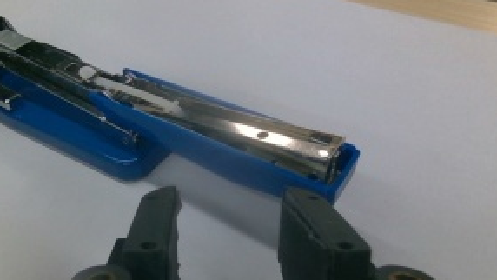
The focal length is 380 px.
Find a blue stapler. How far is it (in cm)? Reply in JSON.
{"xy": [119, 120], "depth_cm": 17.1}
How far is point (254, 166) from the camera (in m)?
0.134
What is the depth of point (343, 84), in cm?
21.3
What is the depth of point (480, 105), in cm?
19.2
